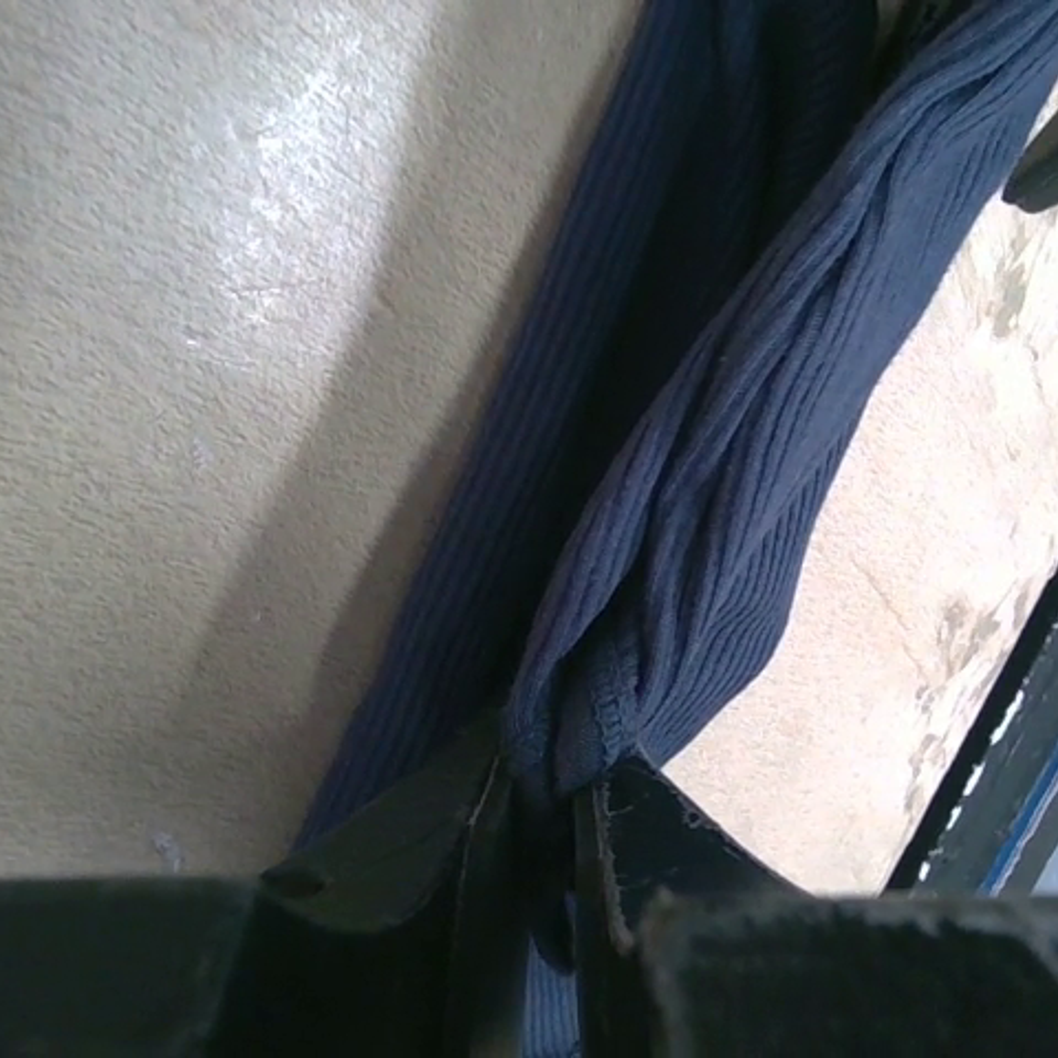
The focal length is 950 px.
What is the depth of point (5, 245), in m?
0.087
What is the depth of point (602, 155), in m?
0.123
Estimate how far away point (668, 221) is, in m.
0.131
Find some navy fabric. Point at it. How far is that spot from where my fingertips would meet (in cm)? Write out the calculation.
Where the fingertips would meet: pixel (555, 691), depth ~ 14.8 cm
Navy fabric: pixel (763, 230), depth ~ 13.1 cm
Forward = object depth - fingertip depth = 13.1 - 14.8 = -1.7 cm
Right of the fingertips ~ 3.0 cm
Down from the fingertips ~ -6.6 cm
Total distance = sqrt(forward**2 + right**2 + down**2) = sqrt((-1.7)**2 + 3.0**2 + (-6.6)**2) = 7.4 cm
